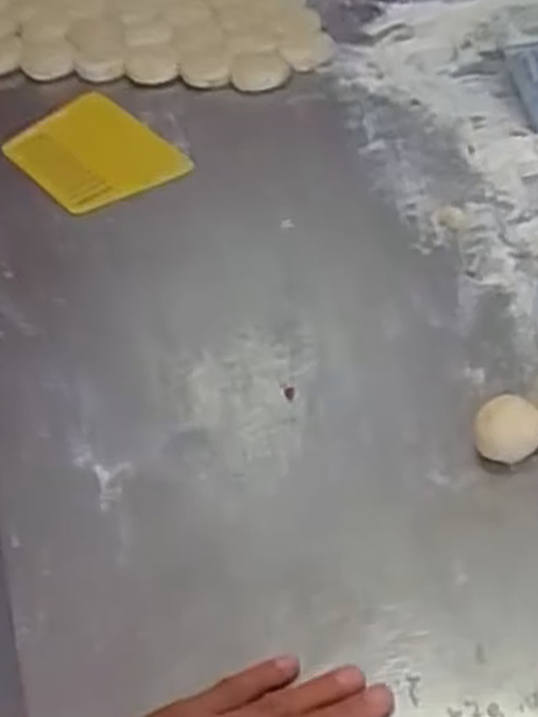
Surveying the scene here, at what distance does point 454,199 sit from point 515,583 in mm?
389

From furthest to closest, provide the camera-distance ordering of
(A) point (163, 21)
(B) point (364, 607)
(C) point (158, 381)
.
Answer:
(A) point (163, 21) > (C) point (158, 381) > (B) point (364, 607)

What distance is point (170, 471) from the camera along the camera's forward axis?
65.4 cm

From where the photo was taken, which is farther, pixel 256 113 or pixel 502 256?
pixel 256 113

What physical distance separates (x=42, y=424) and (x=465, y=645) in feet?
1.162

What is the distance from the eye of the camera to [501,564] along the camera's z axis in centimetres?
56.4

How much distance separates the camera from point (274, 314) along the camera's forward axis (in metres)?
0.751

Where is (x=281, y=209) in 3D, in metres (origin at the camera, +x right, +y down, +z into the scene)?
(0.014, -0.125, 0.856)

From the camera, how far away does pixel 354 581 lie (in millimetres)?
573

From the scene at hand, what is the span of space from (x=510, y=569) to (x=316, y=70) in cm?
61.0

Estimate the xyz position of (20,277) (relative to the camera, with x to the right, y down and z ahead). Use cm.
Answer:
(-20.0, -6.1, 82.0)

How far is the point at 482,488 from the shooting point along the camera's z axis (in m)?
0.607

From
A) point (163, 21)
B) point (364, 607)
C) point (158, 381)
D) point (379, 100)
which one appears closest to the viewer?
point (364, 607)

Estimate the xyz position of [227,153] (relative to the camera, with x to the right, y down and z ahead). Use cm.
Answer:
(-3.5, -18.3, 92.3)

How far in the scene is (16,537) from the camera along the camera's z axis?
62.7 centimetres

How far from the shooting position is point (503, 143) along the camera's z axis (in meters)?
0.871

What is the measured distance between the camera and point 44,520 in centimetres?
64.0

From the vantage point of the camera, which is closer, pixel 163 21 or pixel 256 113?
pixel 256 113

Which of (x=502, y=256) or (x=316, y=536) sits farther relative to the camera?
(x=502, y=256)

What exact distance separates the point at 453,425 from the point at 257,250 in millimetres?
267

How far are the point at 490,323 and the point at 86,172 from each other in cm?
40.9

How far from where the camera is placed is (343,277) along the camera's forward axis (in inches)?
30.62

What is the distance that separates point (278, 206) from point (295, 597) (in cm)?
40.2
